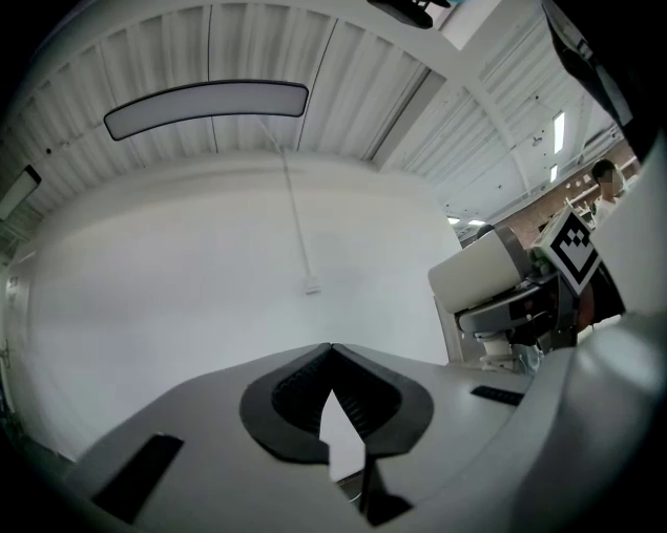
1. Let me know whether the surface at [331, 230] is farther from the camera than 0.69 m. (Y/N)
Y
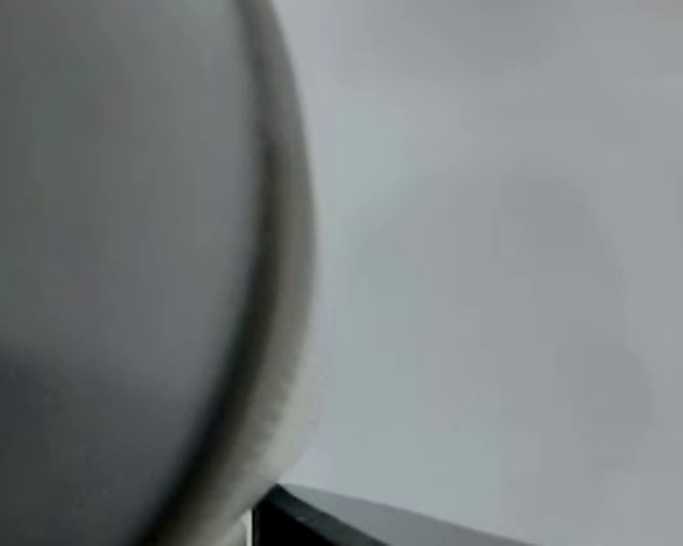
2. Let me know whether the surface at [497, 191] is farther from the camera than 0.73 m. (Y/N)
N
